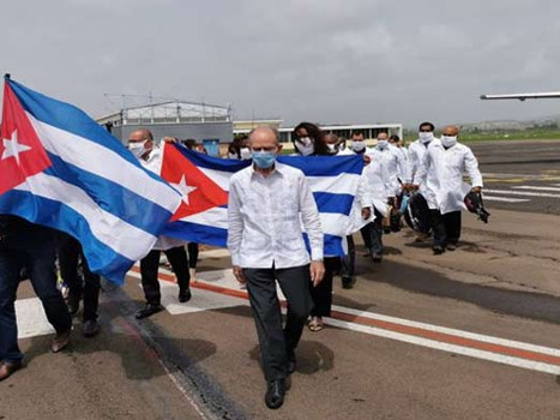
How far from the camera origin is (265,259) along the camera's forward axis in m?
3.99

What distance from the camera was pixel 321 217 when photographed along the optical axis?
5711 millimetres

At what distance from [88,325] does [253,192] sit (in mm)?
2571

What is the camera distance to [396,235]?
10879mm

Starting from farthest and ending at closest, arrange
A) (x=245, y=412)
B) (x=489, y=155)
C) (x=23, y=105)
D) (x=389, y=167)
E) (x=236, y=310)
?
1. (x=489, y=155)
2. (x=389, y=167)
3. (x=236, y=310)
4. (x=23, y=105)
5. (x=245, y=412)

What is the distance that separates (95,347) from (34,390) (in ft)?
3.09

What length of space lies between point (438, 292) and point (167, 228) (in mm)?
3193

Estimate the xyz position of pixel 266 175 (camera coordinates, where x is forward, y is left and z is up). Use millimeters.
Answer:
(4031, 92, 236)

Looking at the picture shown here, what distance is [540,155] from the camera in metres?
38.8

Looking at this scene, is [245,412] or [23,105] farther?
[23,105]

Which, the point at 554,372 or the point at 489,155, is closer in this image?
the point at 554,372

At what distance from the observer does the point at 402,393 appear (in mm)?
4081

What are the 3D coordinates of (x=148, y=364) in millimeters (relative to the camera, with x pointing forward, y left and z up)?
(4715, 1075, -1256)

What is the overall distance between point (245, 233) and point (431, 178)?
235 inches

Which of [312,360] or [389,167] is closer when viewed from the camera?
[312,360]

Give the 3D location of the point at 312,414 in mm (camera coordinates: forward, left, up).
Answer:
(3767, -207, -1315)

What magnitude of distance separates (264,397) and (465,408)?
1317 mm

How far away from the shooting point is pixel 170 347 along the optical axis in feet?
16.8

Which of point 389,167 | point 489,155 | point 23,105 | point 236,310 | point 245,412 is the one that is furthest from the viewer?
point 489,155

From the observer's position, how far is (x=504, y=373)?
14.4 ft

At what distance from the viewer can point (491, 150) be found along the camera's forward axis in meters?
53.0

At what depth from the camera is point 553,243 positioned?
381 inches

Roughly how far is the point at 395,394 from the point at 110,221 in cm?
244
